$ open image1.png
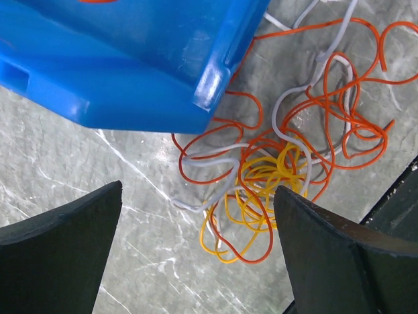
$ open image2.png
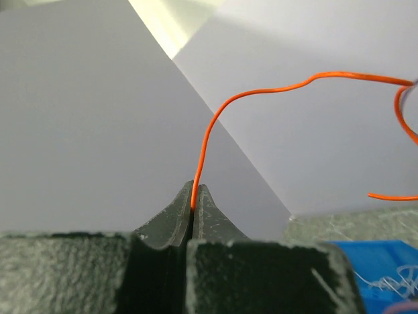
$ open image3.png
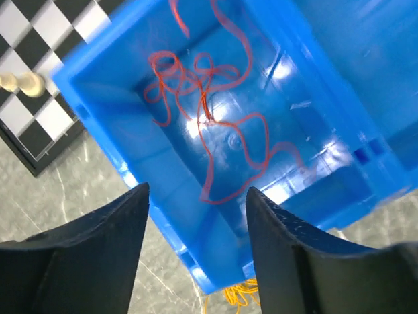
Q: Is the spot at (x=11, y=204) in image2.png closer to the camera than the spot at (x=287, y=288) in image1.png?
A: No
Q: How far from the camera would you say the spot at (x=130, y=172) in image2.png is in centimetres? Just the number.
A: 83.4
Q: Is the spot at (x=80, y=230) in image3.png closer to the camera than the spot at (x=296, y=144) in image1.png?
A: Yes
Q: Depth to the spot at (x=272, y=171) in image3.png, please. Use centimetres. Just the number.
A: 28.7
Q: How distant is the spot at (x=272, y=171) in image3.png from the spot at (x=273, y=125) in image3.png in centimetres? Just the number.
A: 5.1
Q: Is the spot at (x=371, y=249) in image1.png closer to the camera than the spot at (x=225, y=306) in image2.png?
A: No
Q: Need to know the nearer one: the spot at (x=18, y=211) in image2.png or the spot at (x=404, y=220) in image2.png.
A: spot at (x=18, y=211) in image2.png
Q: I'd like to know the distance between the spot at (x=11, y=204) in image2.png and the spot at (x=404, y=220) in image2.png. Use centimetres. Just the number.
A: 110.1
